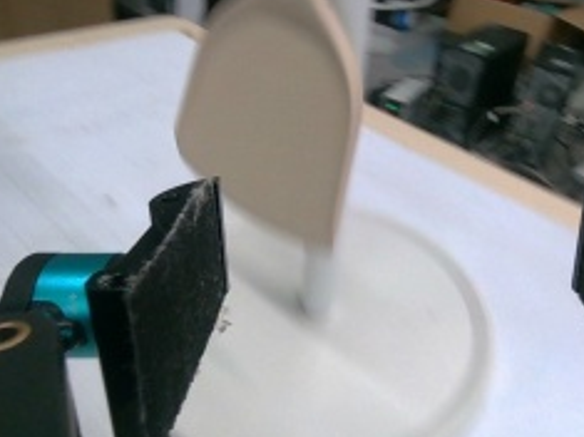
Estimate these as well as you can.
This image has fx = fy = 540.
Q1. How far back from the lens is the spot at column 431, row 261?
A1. The depth is 13.9 inches.

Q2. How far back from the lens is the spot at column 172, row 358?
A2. The depth is 3.1 inches.

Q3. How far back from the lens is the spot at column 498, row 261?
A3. The depth is 14.7 inches.

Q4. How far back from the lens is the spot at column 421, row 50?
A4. The depth is 103.9 inches.

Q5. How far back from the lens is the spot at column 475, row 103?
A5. The depth is 65.5 inches.

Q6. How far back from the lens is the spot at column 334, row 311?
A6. The depth is 12.5 inches.

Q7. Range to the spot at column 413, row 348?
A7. 11.6 inches, roughly.

